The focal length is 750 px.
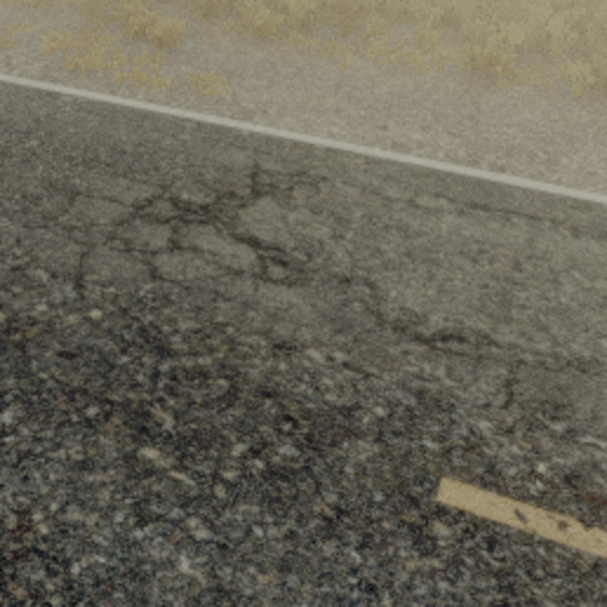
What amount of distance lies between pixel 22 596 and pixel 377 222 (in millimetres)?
4022

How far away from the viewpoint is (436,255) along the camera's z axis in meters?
6.38

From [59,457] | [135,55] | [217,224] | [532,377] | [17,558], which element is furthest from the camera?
[135,55]

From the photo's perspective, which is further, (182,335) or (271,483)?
(182,335)

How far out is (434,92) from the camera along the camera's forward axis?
8832 millimetres

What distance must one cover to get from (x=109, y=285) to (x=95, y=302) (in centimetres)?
20

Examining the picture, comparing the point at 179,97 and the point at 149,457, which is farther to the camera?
the point at 179,97

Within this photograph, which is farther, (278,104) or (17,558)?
(278,104)

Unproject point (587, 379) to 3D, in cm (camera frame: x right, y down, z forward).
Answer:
(195, 49, 543)

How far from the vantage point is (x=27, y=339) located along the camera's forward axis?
552cm

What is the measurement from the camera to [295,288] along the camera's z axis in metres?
6.01

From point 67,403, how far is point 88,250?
63.2 inches

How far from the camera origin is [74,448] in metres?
4.90

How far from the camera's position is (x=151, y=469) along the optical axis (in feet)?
15.8

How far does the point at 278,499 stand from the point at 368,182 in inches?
138

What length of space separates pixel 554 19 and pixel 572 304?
5852 millimetres

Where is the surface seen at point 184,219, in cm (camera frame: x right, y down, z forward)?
(-107, -77, 662)

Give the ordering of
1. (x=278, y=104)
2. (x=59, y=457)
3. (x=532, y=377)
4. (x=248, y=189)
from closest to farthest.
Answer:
(x=59, y=457) < (x=532, y=377) < (x=248, y=189) < (x=278, y=104)

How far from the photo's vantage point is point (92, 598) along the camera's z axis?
14.0 feet

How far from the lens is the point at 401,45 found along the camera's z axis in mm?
9679

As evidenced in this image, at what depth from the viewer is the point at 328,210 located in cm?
680

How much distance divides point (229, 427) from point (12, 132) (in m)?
4.49

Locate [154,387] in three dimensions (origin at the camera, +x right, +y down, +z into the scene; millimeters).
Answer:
(-1044, 547, 5254)
